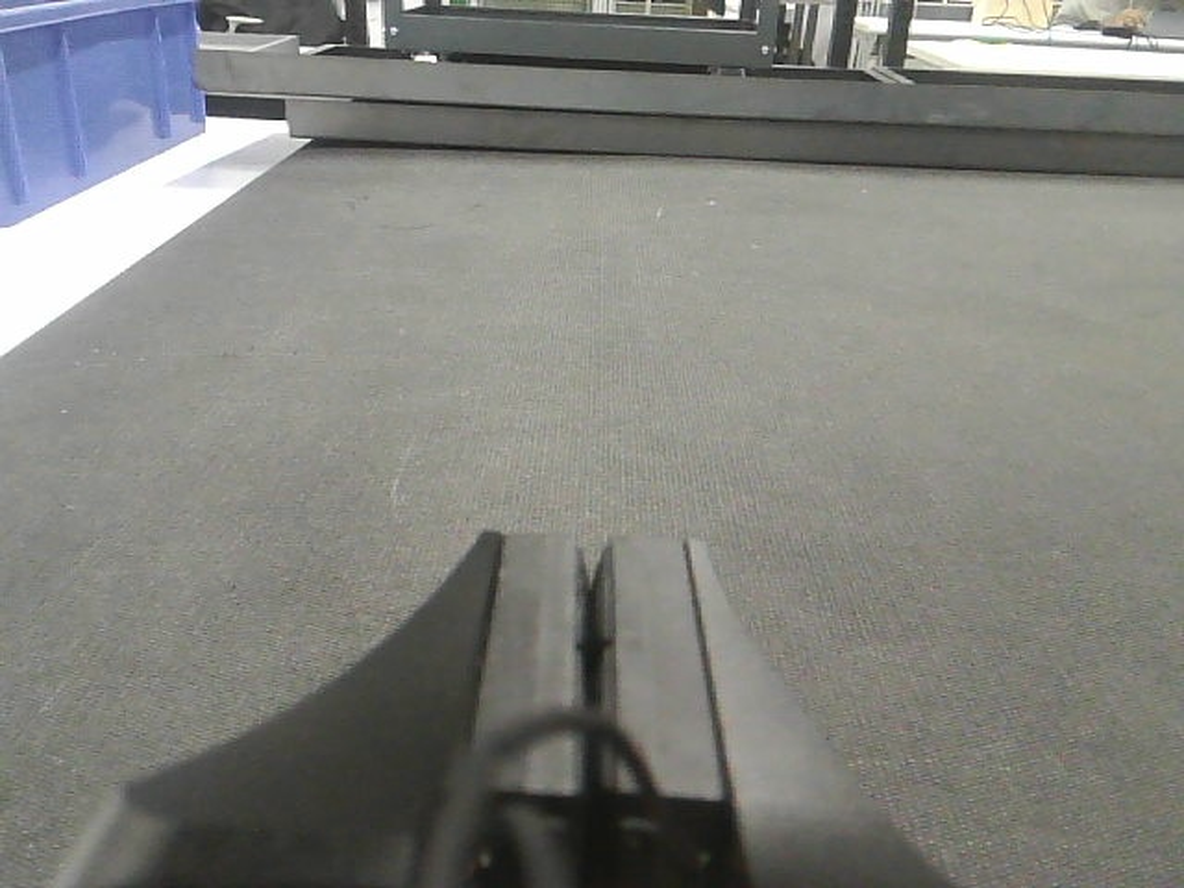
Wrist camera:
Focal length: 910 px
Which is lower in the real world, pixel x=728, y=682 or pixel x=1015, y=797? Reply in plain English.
Pixel x=1015, y=797 is lower.
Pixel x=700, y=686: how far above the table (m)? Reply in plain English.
Its height is 0.144 m.
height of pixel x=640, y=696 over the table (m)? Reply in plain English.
It's 0.144 m up.
